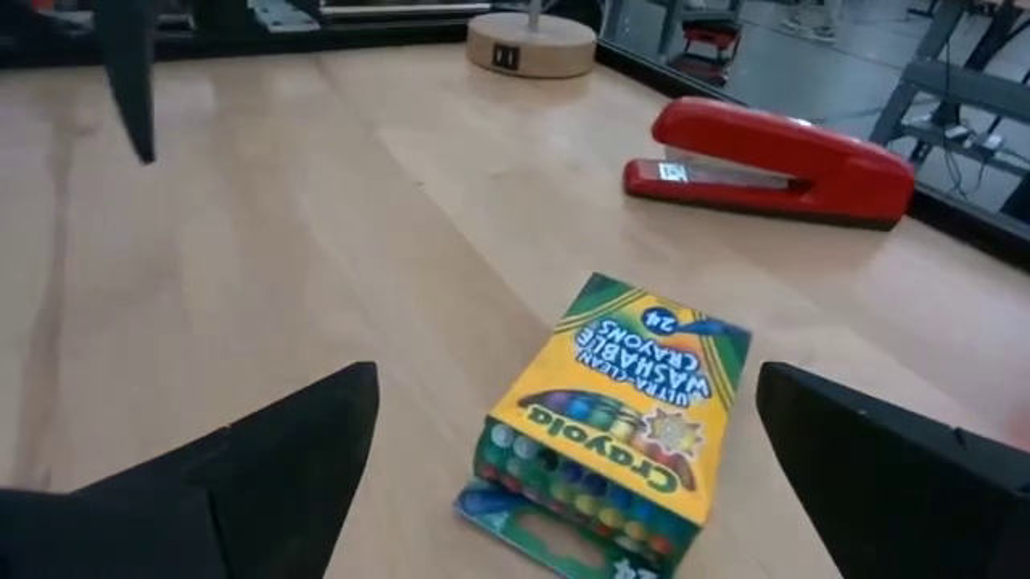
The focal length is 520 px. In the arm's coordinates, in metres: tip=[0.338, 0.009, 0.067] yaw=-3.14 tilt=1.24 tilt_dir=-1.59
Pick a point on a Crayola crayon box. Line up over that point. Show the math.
Crayola crayon box: pixel (599, 444)
Where the gripper would land: (534, 554)
Offset right in the picture ≈ 0.019 m
Offset up in the picture ≈ 0.023 m
Picture right, in the arm's axes = (cos(yaw), sin(yaw)) = (cos(-3.14), sin(-3.14)) = (-1.000, -0.002)
Picture up, in the arm's axes = (-sin(yaw), cos(yaw)) = (0.002, -1.000)
Move = offset right * picture right + offset up * picture up = 0.019 * (-1.000, -0.002) + 0.023 * (0.002, -1.000) = (-0.019, -0.023) m
New position = tip + move = (0.338, 0.009) + (-0.019, -0.023) = (0.319, -0.014) m
Distance to move = sqrt((-0.019)^2 + (-0.023)^2) = 0.030 m
Lined up already (within 0.02 m)? 0.030 >= 0.02, so no
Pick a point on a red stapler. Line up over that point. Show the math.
Red stapler: pixel (752, 163)
Where the gripper would land: (534, 554)
Offset right in the picture ≈ 0.140 m
Offset up in the picture ≈ 0.233 m
Picture right, in the arm's axes = (cos(yaw), sin(yaw)) = (cos(-3.14), sin(-3.14)) = (-1.000, -0.002)
Picture up, in the arm's axes = (-sin(yaw), cos(yaw)) = (0.002, -1.000)
Move = offset right * picture right + offset up * picture up = 0.140 * (-1.000, -0.002) + 0.233 * (0.002, -1.000) = (-0.140, -0.233) m
New position = tip + move = (0.338, 0.009) + (-0.140, -0.233) = (0.198, -0.224) m
Distance to move = sqrt((-0.140)^2 + (-0.233)^2) = 0.272 m
Lined up already (within 0.02 m)? 0.272 >= 0.02, so no
